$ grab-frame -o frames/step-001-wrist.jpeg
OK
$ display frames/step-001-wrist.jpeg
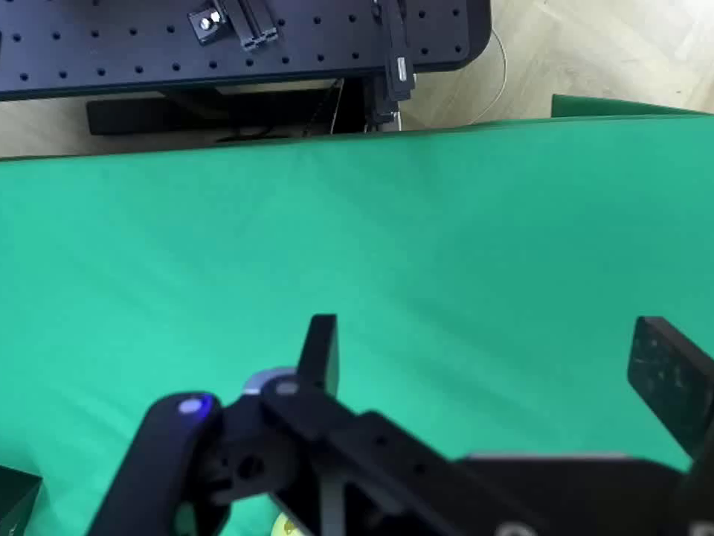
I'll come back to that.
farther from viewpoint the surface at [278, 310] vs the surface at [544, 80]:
The surface at [544, 80]
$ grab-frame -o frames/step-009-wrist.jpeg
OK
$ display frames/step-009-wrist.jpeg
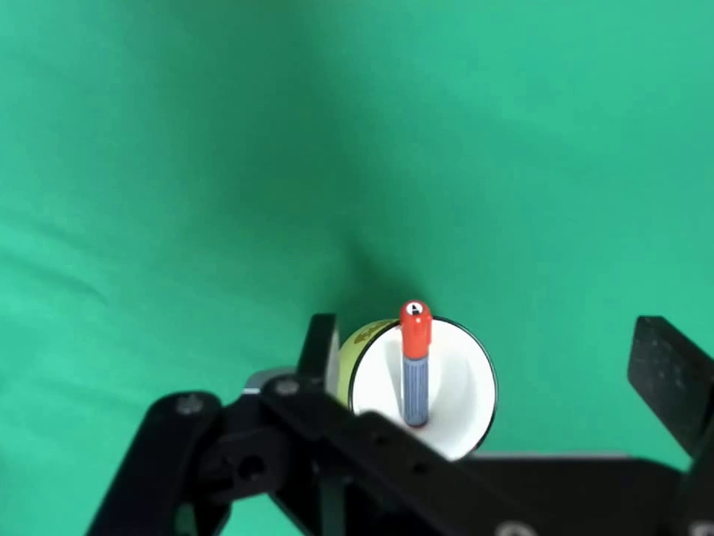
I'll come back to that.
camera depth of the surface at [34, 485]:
14in
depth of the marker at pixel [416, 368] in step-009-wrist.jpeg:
13in
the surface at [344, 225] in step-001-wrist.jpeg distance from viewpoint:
21in
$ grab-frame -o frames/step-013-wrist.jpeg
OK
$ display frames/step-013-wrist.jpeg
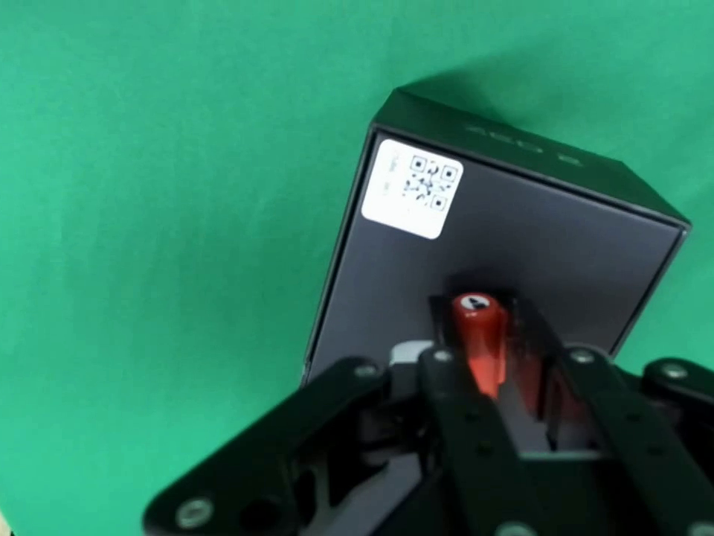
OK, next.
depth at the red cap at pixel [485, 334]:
6in
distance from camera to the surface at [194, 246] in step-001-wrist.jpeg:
21in
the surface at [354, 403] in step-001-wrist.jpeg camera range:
22in
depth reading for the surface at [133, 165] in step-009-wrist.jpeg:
15in
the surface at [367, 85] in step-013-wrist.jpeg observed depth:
9in
